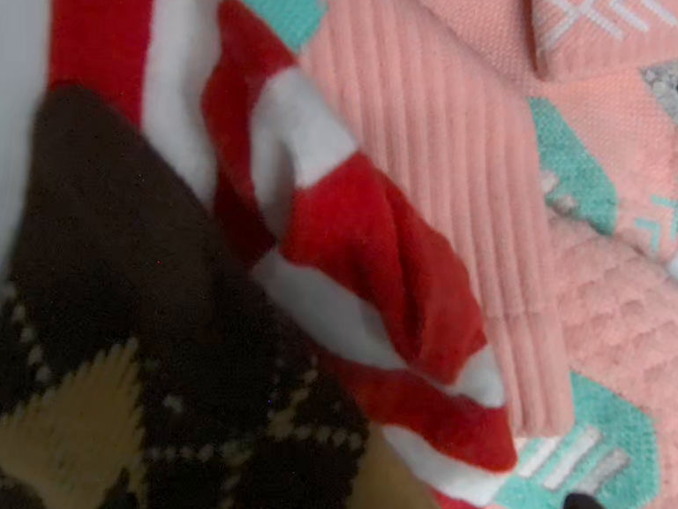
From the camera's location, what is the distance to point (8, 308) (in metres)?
0.10

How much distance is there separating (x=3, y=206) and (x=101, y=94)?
0.02m

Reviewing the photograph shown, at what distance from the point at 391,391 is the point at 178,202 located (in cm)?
5.3

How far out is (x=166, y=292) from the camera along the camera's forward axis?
0.298 ft

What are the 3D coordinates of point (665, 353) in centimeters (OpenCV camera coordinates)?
(7.6, 2.1, 13.8)

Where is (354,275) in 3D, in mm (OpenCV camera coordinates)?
(3, 3, 95)

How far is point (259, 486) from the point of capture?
0.09m

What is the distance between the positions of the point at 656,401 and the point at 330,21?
0.355 ft

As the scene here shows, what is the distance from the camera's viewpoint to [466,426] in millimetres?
125

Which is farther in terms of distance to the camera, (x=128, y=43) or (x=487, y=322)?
(x=487, y=322)

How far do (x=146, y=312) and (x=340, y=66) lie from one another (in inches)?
2.30

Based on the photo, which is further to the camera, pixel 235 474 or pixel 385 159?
pixel 385 159

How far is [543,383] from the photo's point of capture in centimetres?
13.3

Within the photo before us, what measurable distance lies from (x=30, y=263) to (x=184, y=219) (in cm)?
2.6

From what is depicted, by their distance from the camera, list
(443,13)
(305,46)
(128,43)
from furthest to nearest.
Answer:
(443,13) → (305,46) → (128,43)

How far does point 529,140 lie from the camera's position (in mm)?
131

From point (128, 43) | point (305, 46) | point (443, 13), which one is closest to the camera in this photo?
point (128, 43)

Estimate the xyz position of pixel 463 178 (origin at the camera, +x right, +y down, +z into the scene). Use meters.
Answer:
(0.027, -0.016, 0.129)

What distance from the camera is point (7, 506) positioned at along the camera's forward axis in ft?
0.38

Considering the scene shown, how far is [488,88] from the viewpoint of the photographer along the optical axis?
4.98 inches

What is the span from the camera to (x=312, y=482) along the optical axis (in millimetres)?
92

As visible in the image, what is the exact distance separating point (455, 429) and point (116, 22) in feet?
0.31
